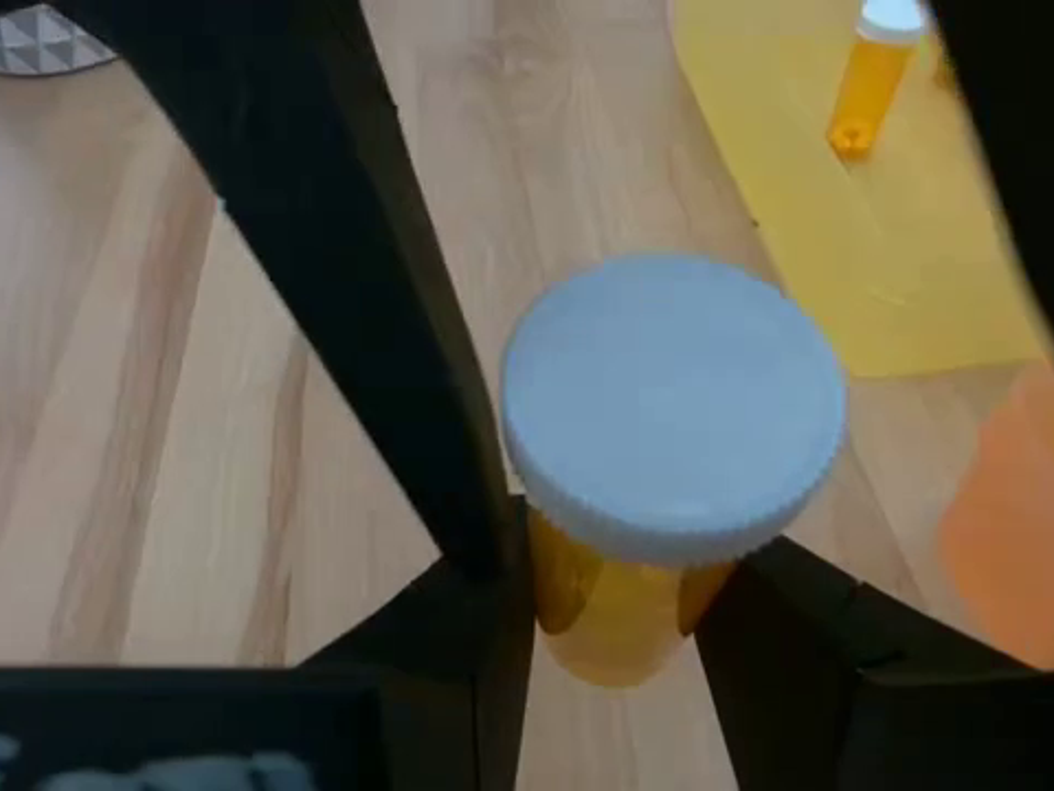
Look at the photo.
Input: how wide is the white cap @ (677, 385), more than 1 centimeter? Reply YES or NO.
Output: YES
